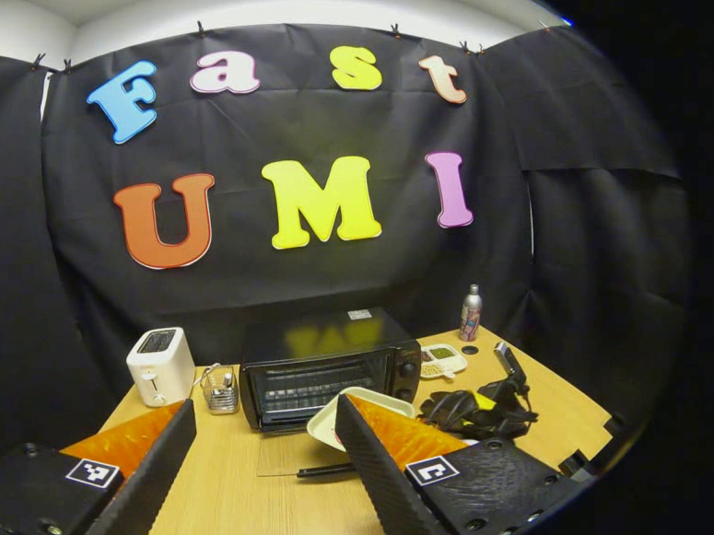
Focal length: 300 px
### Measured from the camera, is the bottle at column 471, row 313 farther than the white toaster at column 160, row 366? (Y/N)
Y

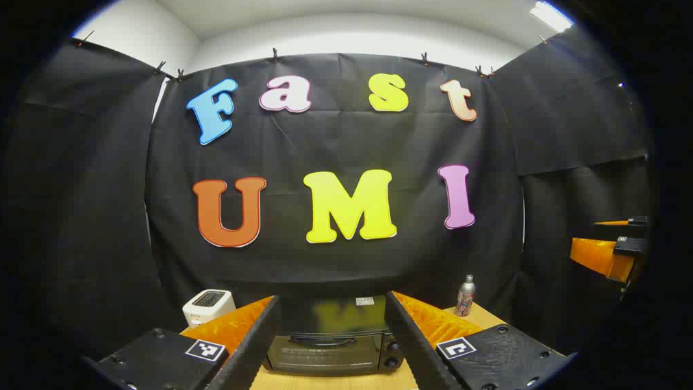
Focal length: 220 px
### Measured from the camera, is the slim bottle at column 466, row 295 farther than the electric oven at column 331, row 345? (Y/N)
Y

